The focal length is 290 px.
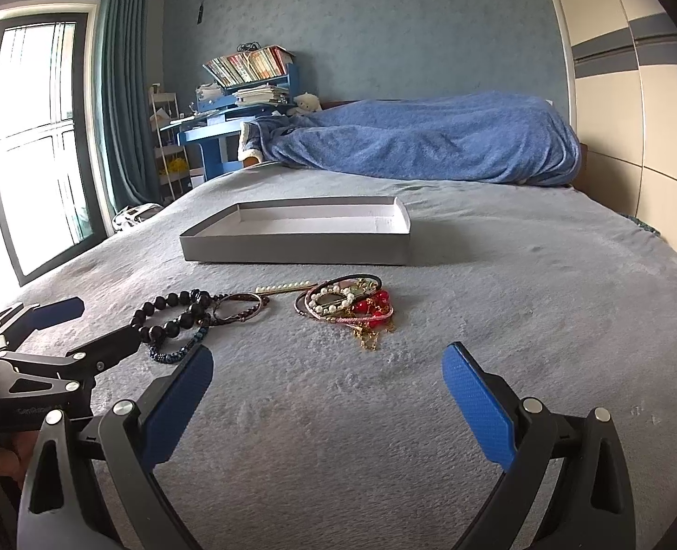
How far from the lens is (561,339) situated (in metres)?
0.179

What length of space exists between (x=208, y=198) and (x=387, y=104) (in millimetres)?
938

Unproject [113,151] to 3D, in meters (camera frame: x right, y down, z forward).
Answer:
(-1.540, -0.848, 1.372)

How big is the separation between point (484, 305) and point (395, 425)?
0.149m

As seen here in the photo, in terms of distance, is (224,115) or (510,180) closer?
(510,180)

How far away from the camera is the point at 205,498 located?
3.71 inches

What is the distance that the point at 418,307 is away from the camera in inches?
9.55

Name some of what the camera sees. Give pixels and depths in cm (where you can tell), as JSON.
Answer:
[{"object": "black bead bracelet", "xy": [173, 313]}, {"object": "grey tray", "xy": [296, 248], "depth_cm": 31.5}]

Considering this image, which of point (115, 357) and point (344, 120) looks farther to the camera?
point (344, 120)

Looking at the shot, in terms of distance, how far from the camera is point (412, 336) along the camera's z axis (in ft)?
0.681

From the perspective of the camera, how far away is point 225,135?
1584 mm

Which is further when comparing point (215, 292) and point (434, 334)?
point (215, 292)

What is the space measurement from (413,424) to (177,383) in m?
0.120

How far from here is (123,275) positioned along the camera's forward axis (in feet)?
1.079

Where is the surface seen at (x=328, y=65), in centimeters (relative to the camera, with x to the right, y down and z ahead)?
(-4.8, -138.2, 151.4)

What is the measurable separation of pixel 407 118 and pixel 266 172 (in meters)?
0.638

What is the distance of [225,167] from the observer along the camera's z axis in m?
1.919

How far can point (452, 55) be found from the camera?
1.296 metres
